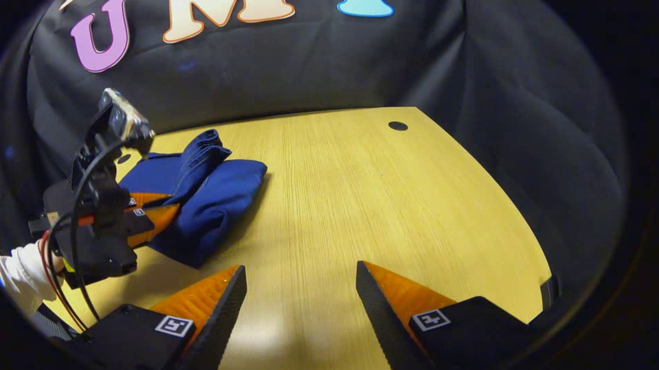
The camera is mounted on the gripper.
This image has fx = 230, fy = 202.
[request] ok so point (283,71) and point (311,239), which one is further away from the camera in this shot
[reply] point (283,71)
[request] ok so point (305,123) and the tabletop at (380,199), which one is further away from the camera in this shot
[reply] point (305,123)
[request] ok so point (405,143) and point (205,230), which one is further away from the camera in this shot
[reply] point (405,143)
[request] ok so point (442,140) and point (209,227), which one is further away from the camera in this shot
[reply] point (442,140)
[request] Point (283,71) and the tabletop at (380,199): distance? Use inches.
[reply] 19.1 inches
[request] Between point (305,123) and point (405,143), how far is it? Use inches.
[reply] 11.2 inches
